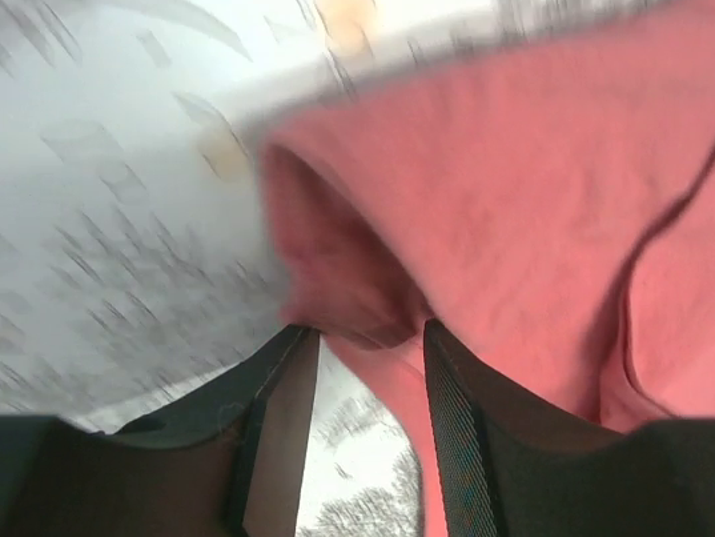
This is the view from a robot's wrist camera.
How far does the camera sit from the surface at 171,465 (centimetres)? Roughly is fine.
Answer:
Depth: 5 centimetres.
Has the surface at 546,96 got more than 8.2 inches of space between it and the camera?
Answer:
Nope
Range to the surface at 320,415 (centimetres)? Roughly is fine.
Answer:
Depth: 17 centimetres.
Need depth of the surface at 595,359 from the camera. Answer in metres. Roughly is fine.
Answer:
The camera is 0.20 metres from the surface at 595,359.
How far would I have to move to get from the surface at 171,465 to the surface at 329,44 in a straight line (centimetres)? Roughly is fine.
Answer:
~10 centimetres
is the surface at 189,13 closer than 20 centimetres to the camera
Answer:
Yep
